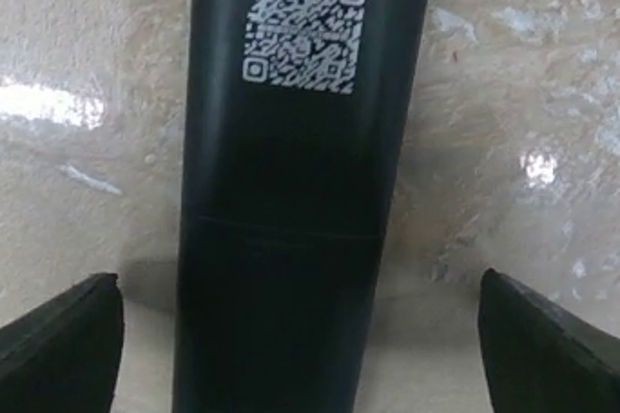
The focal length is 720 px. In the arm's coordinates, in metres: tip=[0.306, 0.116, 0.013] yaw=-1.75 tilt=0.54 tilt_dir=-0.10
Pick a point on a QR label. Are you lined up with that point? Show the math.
QR label: pixel (307, 29)
Spot straight below the gripper: (299, 288)
Offset right in the picture: about 0.002 m
Offset up in the picture: about 0.054 m
Picture right, in the arm's axes = (cos(yaw), sin(yaw)) = (cos(-1.75), sin(-1.75)) = (-0.178, -0.984)
Picture up, in the arm's axes = (-sin(yaw), cos(yaw)) = (0.984, -0.178)
Move = offset right * picture right + offset up * picture up = 0.002 * (-0.178, -0.984) + 0.054 * (0.984, -0.178) = (0.053, -0.012) m
Goal = tip + move = (0.306, 0.116) + (0.053, -0.012) = (0.359, 0.104) m
Distance to move = sqrt(0.053^2 + (-0.012)^2) = 0.054 m
Lined up (within 0.02 m)? 0.054 >= 0.02, so no
